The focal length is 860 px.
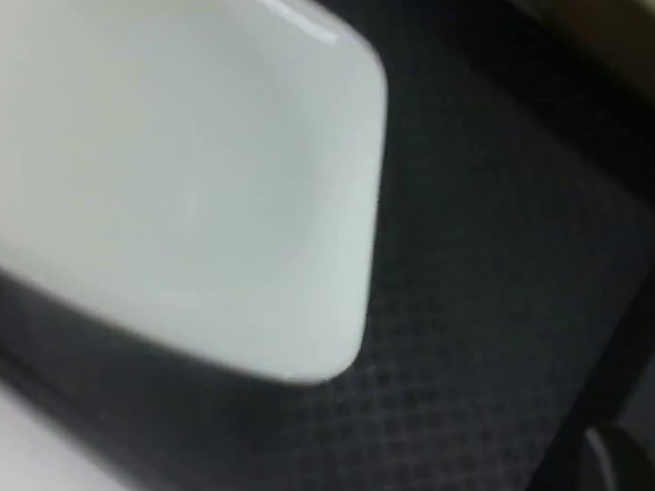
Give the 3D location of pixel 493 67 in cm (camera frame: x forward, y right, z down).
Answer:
(46.1, 8.9, -9.6)

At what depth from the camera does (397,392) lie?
0.395 metres

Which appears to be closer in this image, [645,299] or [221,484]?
[221,484]

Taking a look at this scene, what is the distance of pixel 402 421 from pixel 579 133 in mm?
187

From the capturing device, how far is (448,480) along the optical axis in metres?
0.386

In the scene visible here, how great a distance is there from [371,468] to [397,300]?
0.261ft

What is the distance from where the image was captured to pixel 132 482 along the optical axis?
14.29 inches

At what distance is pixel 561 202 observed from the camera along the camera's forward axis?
17.45 inches

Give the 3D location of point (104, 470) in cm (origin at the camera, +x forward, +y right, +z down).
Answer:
(36.3, -9.3, 9.4)

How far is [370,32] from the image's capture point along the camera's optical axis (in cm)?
45.4

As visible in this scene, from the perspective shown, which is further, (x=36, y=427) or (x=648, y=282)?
(x=648, y=282)

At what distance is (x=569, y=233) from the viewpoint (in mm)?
438

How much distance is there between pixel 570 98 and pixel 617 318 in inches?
4.88

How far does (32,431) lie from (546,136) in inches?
11.37

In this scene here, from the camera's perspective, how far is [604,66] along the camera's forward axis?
0.457 m

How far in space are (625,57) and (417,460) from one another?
0.229m

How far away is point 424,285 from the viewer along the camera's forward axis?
0.415 metres

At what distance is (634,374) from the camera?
1.296 ft

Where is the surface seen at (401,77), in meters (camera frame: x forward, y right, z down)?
(0.449, 0.039, -0.088)

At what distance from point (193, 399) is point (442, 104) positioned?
0.646 ft

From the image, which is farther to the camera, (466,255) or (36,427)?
(466,255)
